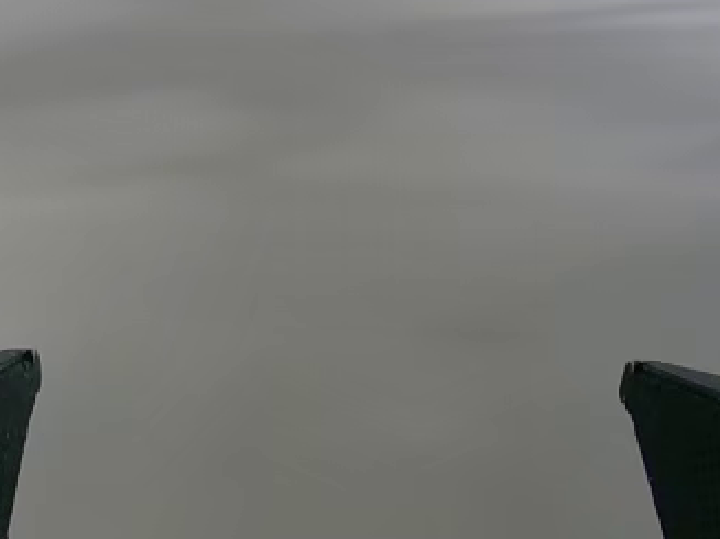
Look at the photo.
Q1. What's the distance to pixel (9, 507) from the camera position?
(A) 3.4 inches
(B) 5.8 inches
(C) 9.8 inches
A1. (A) 3.4 inches

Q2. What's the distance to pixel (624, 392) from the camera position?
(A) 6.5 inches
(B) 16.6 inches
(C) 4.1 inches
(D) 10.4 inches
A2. (C) 4.1 inches

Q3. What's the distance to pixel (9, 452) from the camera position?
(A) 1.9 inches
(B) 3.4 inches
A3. (B) 3.4 inches

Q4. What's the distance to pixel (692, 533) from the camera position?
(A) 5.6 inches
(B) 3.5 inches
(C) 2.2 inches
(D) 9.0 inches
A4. (B) 3.5 inches

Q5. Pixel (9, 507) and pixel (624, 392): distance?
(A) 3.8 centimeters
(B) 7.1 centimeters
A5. (B) 7.1 centimeters

